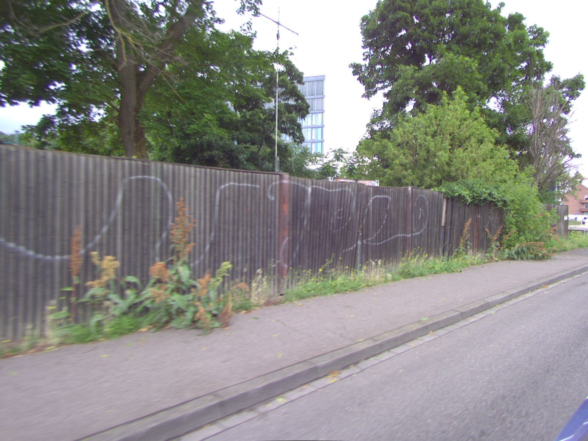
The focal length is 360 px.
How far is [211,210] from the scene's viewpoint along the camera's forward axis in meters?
5.48

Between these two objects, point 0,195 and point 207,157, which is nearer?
point 0,195

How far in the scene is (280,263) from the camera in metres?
6.29

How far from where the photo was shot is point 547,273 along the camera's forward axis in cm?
864

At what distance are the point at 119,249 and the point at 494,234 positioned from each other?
38.0 feet

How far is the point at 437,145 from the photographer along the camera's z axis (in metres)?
14.5

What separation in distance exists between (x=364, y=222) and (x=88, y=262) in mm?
5146

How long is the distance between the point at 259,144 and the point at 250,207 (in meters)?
22.8

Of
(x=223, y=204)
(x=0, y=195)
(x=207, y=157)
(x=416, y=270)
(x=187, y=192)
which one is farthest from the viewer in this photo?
(x=207, y=157)

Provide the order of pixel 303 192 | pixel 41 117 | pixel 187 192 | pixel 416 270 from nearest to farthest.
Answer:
pixel 187 192
pixel 303 192
pixel 416 270
pixel 41 117

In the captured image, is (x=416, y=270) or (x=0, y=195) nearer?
(x=0, y=195)

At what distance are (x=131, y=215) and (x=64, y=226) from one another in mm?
739

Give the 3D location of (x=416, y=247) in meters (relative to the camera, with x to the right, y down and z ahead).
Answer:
(3.01, 0.65, 8.82)

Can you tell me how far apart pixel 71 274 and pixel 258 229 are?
2.60m

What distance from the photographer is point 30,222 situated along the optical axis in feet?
13.4

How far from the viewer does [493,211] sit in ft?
40.3

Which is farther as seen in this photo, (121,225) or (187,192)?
(187,192)

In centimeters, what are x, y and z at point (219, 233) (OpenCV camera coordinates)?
(-112, 18, 554)

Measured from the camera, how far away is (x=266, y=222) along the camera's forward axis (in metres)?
6.10

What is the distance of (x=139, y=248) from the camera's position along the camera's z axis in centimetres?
481

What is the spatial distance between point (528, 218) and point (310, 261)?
10340 millimetres

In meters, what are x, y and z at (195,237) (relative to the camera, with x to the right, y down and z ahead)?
(-1.41, 0.24, 5.29)

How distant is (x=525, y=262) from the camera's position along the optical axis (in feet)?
33.8
